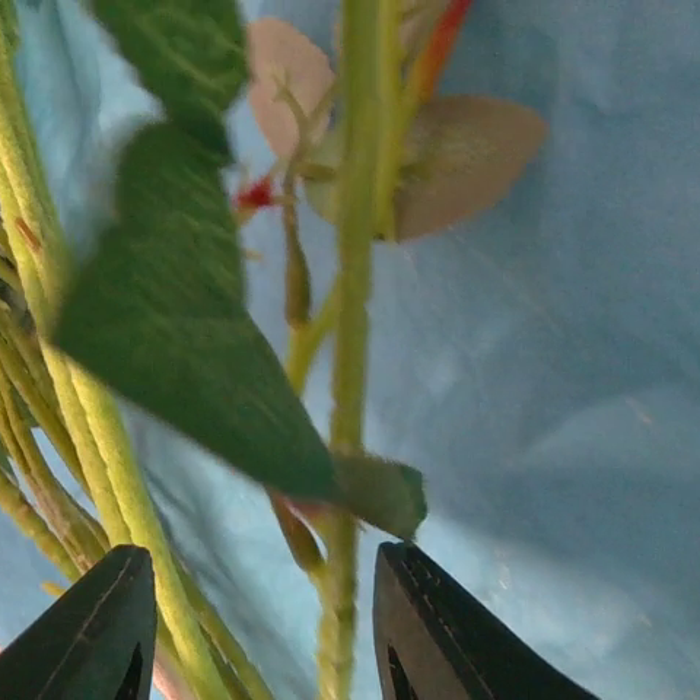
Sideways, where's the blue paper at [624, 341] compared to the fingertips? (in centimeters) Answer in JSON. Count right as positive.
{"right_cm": 4.4}
